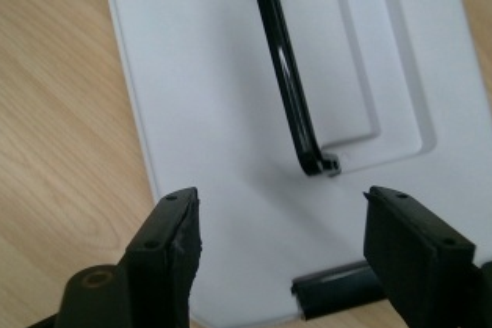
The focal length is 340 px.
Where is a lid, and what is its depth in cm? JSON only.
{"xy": [237, 118], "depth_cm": 19.2}
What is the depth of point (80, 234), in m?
0.19
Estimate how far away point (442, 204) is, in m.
0.20
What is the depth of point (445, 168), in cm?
19.9
